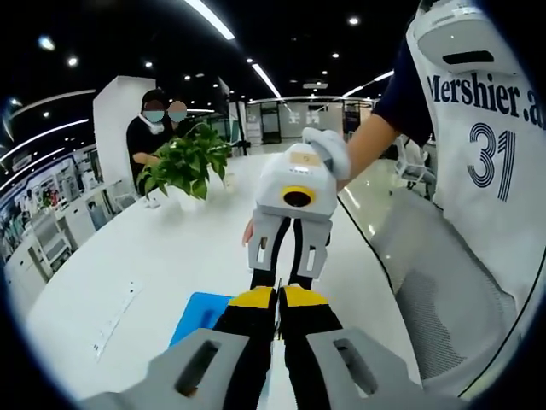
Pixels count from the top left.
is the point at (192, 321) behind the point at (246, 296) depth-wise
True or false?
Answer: true
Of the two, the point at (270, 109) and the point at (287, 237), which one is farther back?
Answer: point at (270, 109)
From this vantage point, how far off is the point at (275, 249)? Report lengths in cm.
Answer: 18
